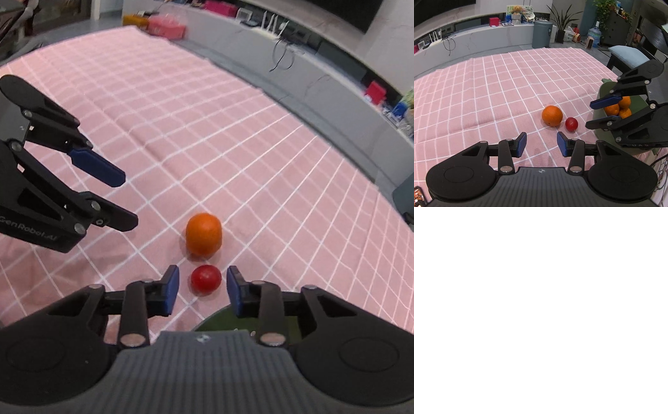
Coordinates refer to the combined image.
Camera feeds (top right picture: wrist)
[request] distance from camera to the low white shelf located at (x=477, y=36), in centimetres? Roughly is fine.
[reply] ~113 centimetres.
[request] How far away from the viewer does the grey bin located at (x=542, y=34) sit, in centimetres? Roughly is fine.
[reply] ~132 centimetres.
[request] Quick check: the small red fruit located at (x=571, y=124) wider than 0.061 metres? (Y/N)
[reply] N.
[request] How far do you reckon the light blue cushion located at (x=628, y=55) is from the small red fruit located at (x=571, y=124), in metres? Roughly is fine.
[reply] ~0.62 metres.
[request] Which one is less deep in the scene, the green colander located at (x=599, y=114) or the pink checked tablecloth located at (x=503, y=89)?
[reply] The green colander.
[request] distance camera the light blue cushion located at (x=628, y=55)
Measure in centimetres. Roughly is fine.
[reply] ~51 centimetres.
